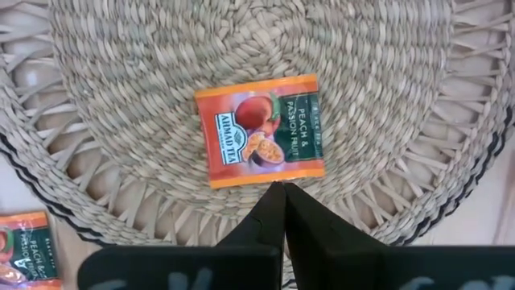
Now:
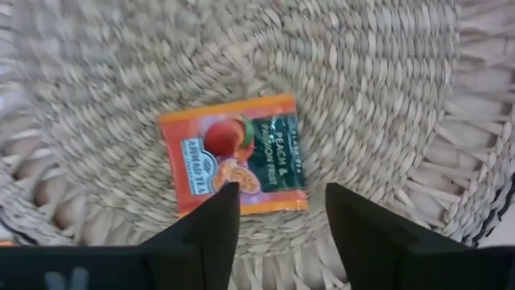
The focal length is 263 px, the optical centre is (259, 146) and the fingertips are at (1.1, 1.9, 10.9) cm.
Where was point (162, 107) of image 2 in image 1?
[195, 85]
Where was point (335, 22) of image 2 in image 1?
[351, 12]
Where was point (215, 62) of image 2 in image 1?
[245, 44]
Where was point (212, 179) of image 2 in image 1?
[242, 149]
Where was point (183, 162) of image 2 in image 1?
[216, 134]
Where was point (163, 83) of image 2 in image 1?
[197, 62]
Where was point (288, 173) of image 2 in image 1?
[308, 145]
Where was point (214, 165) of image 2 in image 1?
[244, 137]
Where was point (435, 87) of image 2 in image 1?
[432, 71]
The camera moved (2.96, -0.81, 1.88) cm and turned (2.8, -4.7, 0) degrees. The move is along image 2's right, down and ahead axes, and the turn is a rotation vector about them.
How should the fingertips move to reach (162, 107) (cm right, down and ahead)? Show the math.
Same point in image 1: (195, 85)
Lens distortion: small
With the camera's turn undone = (195, 85) rotated by (-2.8, 4.7, 0) degrees = (218, 99)
Parallax in x = 218 - 162 = 56 px
Pixels from centre = 218 - 259 = -41 px
Depth = (focal length · move right - pixels from centre · move ahead) / parallax = (263 · 2.96 - (-41) · 1.88) / 56 = (778.48 - (-77.08)) / 56 = 855.56 / 56 = 15.3 cm
Right of the camera = (x - centre x) · depth / focal length = (162 - 259) · 15.3 / 263 = -5.6 cm
Down from the camera = (y - centre y) · depth / focal length = (107 - 146) · 15.3 / 263 = -2.3 cm
From the fingertips = (right, down, depth) - fingertips = (-5.6, -2.3, 15.3) - (1.1, 1.9, 10.9) = (-6.7, -4.2, 4.4) cm
Between the fingers? no
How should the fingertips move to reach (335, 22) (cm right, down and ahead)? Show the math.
Same point in image 1: (351, 12)
Lens distortion: small
With the camera's turn undone = (351, 12) rotated by (-2.8, 4.7, 0) degrees = (373, 24)
Parallax in x = 373 - 335 = 38 px
Pixels from centre = 373 - 259 = 114 px
Depth = (focal length · move right - pixels from centre · move ahead) / parallax = (263 · 2.96 - 114 · 1.88) / 38 = (778.48 - 214.32) / 38 = 564.16 / 38 = 14.8 cm
Right of the camera = (x - centre x) · depth / focal length = (335 - 259) · 14.8 / 263 = 4.3 cm
Down from the camera = (y - centre y) · depth / focal length = (22 - 146) · 14.8 / 263 = -7.0 cm
From the fingertips = (right, down, depth) - fingertips = (4.3, -7.0, 14.8) - (1.1, 1.9, 10.9) = (3.2, -8.9, 3.9) cm
Between the fingers? no
